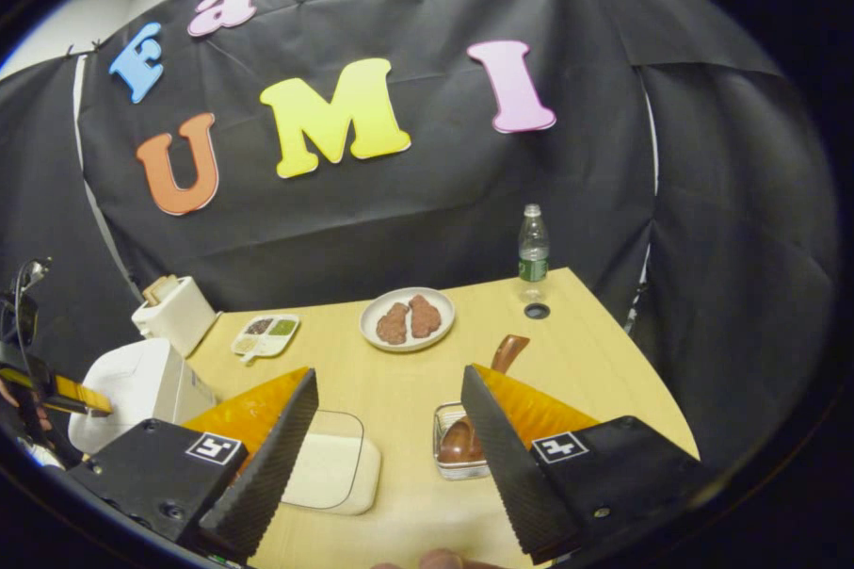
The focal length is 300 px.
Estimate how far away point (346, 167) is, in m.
0.748
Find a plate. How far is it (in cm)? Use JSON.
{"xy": [399, 297], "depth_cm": 71.1}
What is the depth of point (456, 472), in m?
0.247
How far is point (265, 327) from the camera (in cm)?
69.9
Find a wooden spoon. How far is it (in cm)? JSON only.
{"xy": [458, 445], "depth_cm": 25.8}
